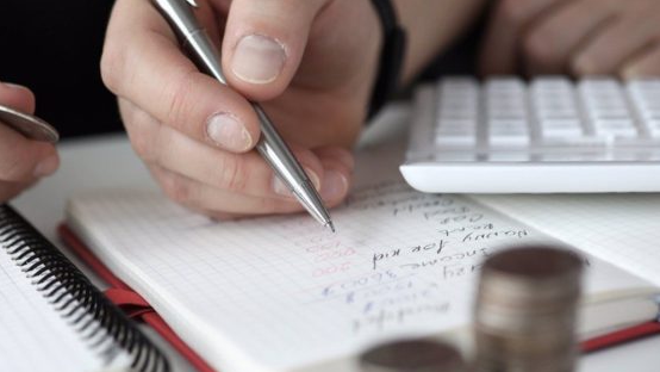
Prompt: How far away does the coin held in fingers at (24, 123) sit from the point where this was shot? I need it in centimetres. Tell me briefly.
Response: Close to 45.3 centimetres.

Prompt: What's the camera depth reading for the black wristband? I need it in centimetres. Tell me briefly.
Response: The black wristband sits about 55.0 centimetres away.

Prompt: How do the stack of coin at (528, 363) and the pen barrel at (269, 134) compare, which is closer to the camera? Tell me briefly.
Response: The stack of coin is the nearer one.

